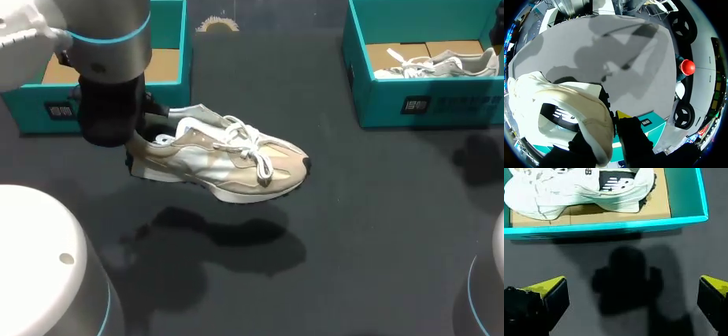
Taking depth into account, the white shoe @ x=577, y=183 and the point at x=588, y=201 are 0.037 m apart.
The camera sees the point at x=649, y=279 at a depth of 0.374 m.
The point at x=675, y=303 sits 0.378 m from the camera.
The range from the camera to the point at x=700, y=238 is 0.378 m.
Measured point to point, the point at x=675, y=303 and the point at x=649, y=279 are 0.083 m apart.
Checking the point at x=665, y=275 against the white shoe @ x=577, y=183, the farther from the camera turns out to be the point at x=665, y=275.
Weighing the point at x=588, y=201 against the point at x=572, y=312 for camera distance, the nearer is the point at x=588, y=201.
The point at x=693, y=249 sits 0.377 m from the camera.
